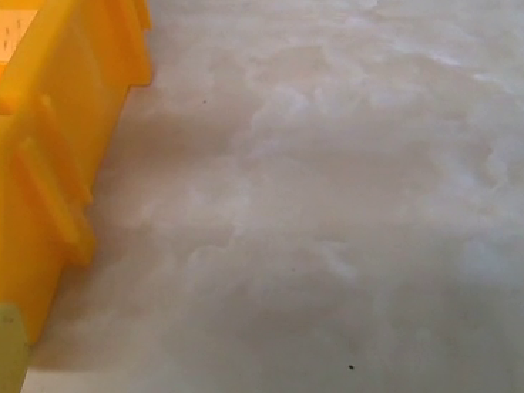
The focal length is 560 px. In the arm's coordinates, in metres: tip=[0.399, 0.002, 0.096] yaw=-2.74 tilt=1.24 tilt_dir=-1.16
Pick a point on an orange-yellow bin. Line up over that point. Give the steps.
Orange-yellow bin: at (57, 86)
Spot straight below the gripper: below the image
Gap right in the image ≈ -0.072 m
Gap up in the image ≈ 0.084 m
Image right, in the arm's axes = (cos(yaw), sin(yaw)) = (cos(-2.74), sin(-2.74)) = (-0.920, -0.391)
Image up, in the arm's axes = (-sin(yaw), cos(yaw)) = (0.391, -0.920)
Move = gap right × image right + gap up × image up = -0.072 × (-0.920, -0.391) + 0.084 × (0.391, -0.920) = (0.099, -0.049) m
Goal = tip + move = (0.399, 0.002) + (0.099, -0.049) = (0.498, -0.047) m
Distance to move = √(0.099² + (-0.049)²) = 0.110 m
Lined up before moving (within 0.02 m)? 0.110 ≥ 0.02, so no
